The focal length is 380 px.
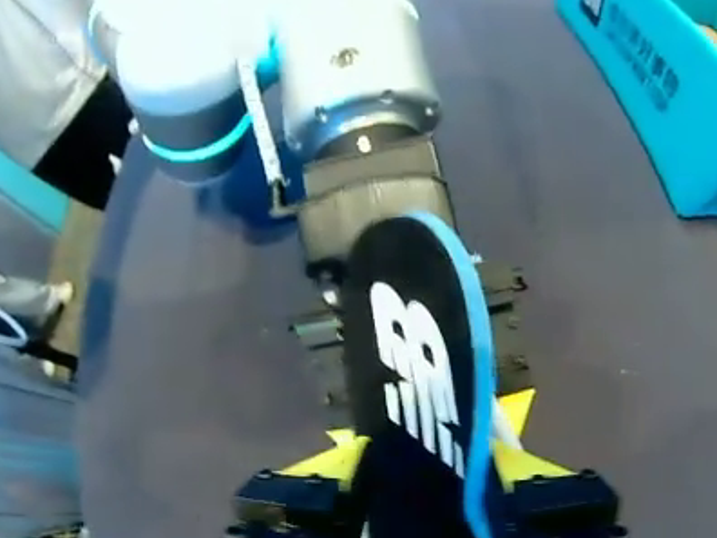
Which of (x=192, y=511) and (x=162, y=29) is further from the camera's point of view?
(x=192, y=511)

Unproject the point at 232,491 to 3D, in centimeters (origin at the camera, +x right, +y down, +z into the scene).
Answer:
(-10.8, 17.1, 25.5)

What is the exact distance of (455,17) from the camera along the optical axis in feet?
1.369

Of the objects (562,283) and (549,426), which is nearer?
(549,426)

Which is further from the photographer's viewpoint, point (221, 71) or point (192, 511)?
point (192, 511)

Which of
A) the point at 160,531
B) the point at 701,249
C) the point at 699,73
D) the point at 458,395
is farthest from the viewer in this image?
the point at 160,531

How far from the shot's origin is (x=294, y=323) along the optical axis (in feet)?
0.724

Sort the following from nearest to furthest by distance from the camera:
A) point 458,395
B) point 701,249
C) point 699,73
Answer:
point 458,395, point 699,73, point 701,249

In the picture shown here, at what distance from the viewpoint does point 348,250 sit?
0.139 metres

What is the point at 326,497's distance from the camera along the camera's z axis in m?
0.080

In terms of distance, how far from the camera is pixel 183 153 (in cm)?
26.4

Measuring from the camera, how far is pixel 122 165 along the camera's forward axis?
477mm

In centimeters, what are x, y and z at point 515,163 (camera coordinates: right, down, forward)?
(13.1, -9.3, 30.0)

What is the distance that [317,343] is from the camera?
215mm

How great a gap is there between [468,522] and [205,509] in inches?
10.65

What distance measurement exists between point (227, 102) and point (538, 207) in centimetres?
24.4

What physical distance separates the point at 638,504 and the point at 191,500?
0.352 metres

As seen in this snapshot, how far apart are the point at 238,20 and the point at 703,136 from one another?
330 mm

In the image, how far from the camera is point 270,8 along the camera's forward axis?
20.2 cm

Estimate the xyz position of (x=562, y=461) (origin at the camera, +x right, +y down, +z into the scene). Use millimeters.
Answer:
(131, 127, 202)

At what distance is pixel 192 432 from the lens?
0.285 m

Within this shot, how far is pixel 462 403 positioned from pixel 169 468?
1.011 feet

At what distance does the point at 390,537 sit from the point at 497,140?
0.318 metres
